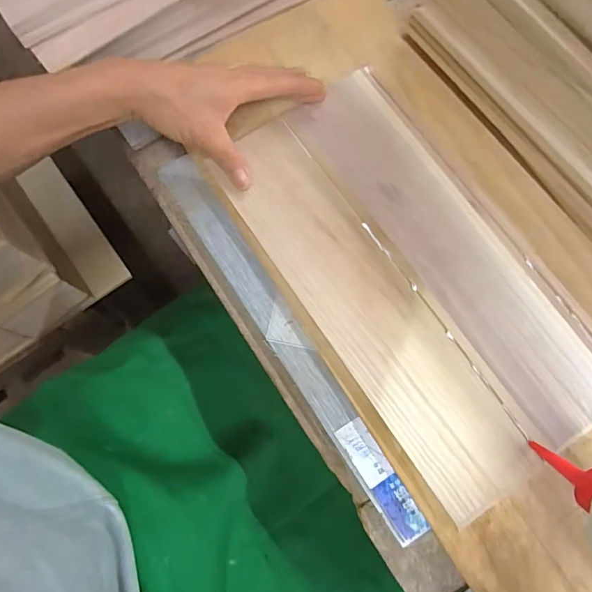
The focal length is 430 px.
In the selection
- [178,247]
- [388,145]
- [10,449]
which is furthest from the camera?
[178,247]

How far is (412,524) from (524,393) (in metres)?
0.138

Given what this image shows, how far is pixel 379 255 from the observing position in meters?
0.371

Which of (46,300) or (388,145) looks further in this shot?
(46,300)

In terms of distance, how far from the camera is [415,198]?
381 mm

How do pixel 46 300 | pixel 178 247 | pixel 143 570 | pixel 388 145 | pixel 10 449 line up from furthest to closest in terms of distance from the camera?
pixel 178 247 > pixel 46 300 > pixel 388 145 > pixel 143 570 > pixel 10 449

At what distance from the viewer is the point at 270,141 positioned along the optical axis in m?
0.415

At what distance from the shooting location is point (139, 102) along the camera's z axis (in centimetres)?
36.5

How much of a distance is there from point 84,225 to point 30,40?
321 mm

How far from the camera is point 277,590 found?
376 millimetres

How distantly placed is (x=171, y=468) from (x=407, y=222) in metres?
0.307

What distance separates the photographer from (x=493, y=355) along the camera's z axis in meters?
0.337

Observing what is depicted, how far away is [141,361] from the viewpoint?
0.439m

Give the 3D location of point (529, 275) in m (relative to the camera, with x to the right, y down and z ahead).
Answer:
(0.200, -0.017, 0.351)

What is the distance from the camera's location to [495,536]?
29.7 centimetres

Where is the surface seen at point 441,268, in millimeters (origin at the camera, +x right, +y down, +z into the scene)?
(124, -23, 358)

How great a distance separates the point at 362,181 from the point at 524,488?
28.9cm

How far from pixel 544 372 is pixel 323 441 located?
7.49 inches

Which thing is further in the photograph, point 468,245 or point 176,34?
point 176,34

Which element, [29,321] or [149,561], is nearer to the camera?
[149,561]

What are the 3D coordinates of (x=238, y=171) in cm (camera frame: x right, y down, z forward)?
(-4.8, -10.6, 38.8)

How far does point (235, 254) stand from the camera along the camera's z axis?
0.399 m

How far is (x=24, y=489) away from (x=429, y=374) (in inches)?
11.66
